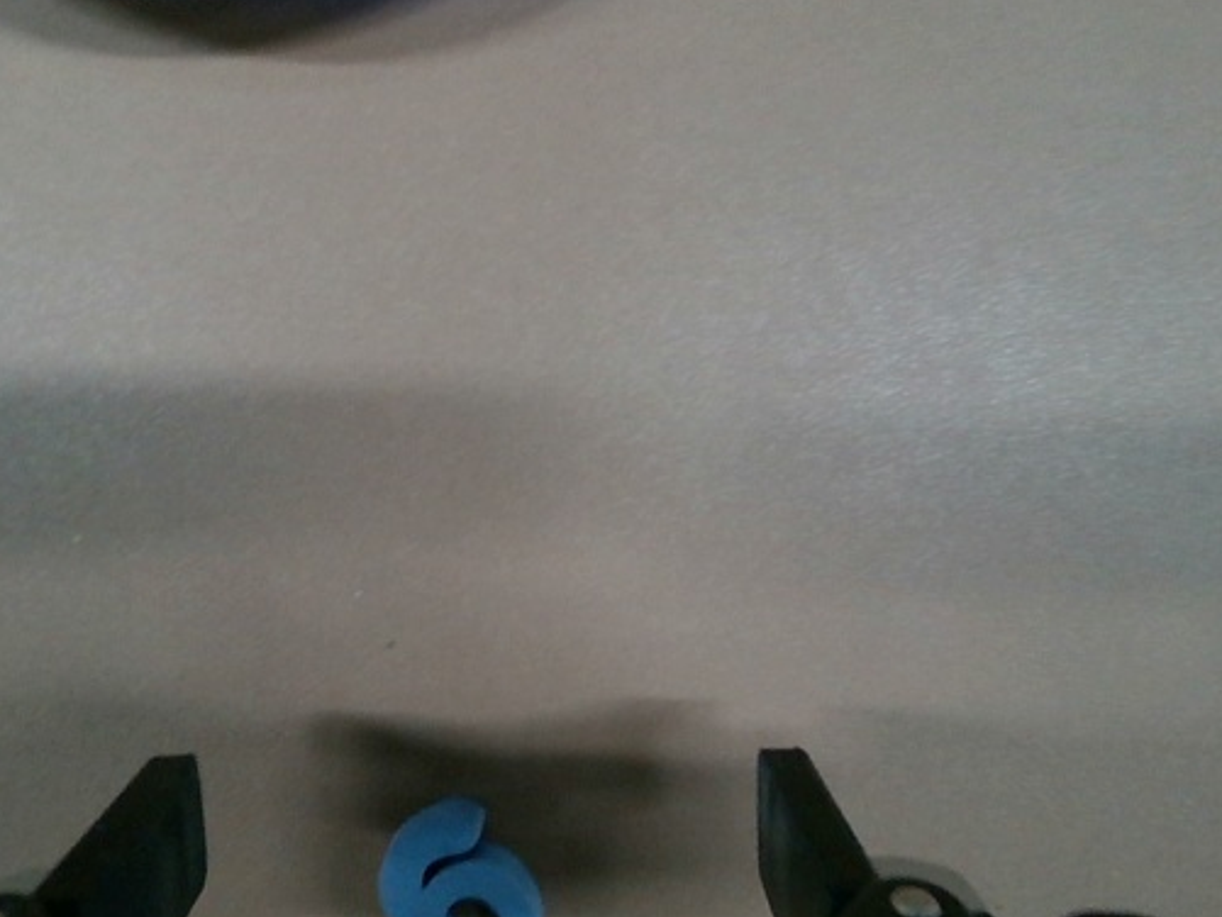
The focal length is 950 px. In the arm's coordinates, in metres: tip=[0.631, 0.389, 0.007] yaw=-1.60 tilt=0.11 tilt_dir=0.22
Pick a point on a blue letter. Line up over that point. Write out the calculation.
Blue letter: at (459, 898)
Spot straight below the gripper: (487, 744)
Gap right in the picture: about -0.004 m
Gap up in the picture: about -0.025 m
Picture right, in the arm's axes = (cos(yaw), sin(yaw)) = (cos(-1.60), sin(-1.60)) = (-0.029, -1.000)
Picture up, in the arm's axes = (-sin(yaw), cos(yaw)) = (1.000, -0.029)
Move = gap right * picture right + gap up * picture up = -0.004 * (-0.029, -1.000) + (-0.025) * (1.000, -0.029) = (-0.025, 0.005) m
Target = tip + move = (0.631, 0.389) + (-0.025, 0.005) = (0.606, 0.394) m
Distance to move = sqrt((-0.025)^2 + 0.005^2) = 0.025 m
Lined up already (within 0.02 m)? 0.025 >= 0.02, so no
